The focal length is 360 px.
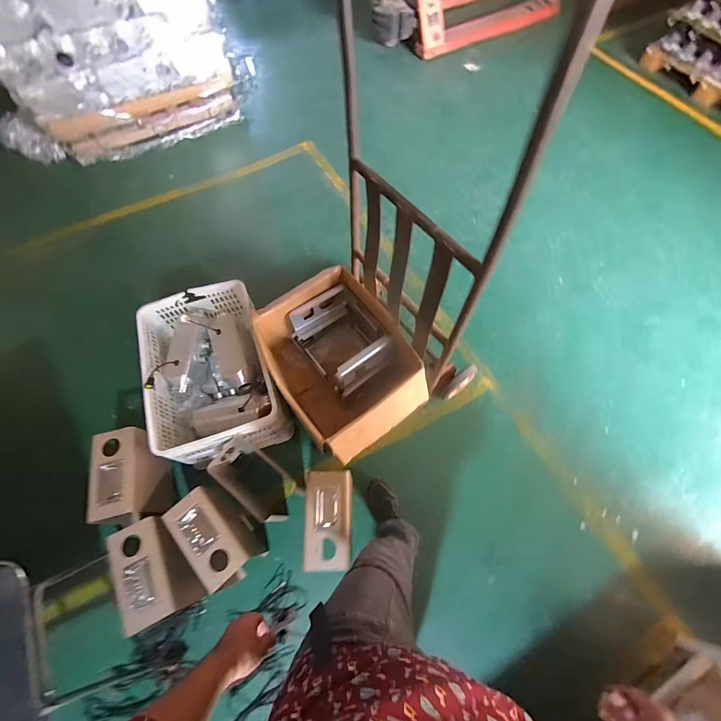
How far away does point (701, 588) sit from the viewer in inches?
46.99

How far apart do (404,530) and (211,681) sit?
0.810 meters

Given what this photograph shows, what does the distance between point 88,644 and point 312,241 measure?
2.021 m

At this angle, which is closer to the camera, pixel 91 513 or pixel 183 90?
pixel 91 513

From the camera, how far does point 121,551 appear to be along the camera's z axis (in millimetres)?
1037

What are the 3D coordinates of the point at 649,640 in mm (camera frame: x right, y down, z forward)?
(932, 903, 1149)

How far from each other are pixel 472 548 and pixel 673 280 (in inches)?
60.92

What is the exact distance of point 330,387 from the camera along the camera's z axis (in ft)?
4.665

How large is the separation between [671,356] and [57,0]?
3187 millimetres

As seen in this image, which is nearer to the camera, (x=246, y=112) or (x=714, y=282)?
(x=714, y=282)

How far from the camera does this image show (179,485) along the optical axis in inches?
54.47

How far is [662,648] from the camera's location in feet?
3.723

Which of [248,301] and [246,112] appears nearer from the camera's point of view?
[248,301]

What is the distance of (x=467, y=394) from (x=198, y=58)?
2.390 meters

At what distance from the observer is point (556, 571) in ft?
4.208

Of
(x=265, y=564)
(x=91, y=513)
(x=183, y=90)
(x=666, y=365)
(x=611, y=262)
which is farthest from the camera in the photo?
(x=183, y=90)

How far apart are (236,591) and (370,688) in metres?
1.088

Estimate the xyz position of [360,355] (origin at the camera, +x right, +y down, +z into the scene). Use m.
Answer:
(-0.001, -0.016, 1.300)

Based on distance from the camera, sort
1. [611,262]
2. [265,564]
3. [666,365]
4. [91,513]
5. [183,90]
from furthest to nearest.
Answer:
[183,90] → [611,262] → [666,365] → [265,564] → [91,513]

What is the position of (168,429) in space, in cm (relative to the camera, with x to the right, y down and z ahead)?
(-67.8, 24.4, 125.9)

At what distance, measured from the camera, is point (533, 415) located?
4.871 feet

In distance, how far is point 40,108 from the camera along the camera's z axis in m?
1.948

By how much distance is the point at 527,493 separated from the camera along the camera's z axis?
1401mm
